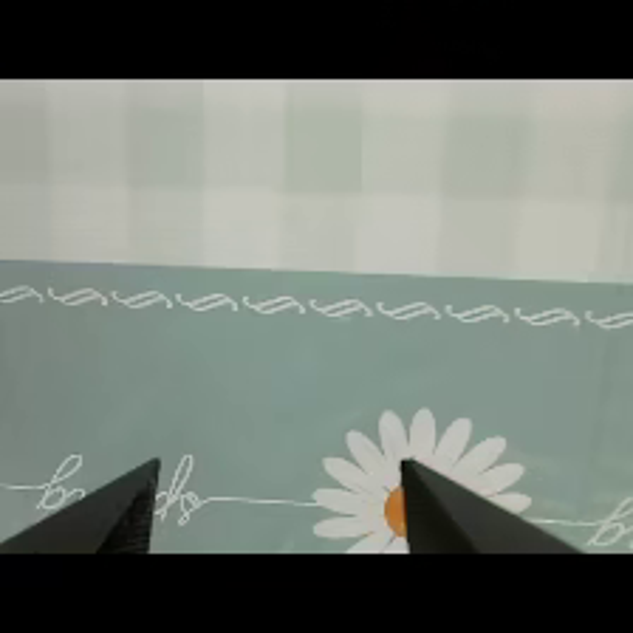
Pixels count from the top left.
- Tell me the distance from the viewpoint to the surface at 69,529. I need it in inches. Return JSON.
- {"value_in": 5.5}
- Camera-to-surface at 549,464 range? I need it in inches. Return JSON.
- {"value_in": 14.1}
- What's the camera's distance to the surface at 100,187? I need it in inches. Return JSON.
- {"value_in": 13.2}
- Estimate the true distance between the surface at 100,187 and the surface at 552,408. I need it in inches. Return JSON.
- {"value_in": 10.5}
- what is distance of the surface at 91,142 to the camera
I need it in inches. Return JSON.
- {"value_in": 13.0}
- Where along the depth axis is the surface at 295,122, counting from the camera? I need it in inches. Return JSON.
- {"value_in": 12.7}
